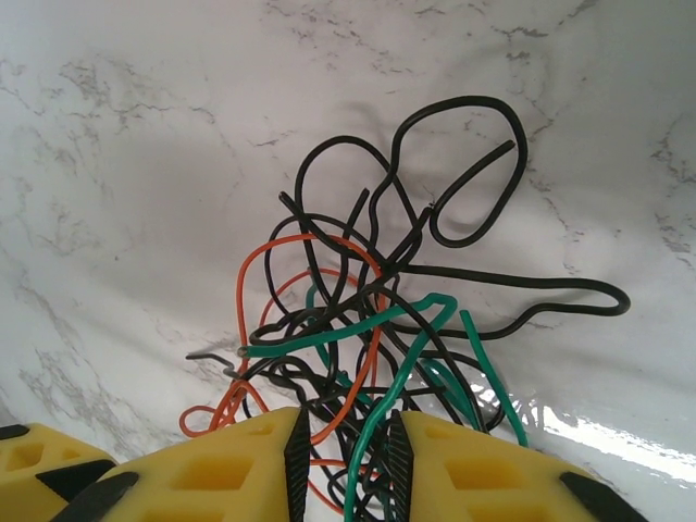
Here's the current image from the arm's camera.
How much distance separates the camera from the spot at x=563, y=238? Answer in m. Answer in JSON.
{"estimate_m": 0.136}

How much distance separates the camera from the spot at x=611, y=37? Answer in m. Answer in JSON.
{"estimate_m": 0.119}

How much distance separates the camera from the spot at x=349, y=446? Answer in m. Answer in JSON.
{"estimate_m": 0.192}

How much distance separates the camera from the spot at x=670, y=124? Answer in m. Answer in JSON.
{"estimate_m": 0.116}

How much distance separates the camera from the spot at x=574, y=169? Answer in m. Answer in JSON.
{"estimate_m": 0.130}

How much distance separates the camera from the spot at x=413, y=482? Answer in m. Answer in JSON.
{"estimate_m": 0.071}

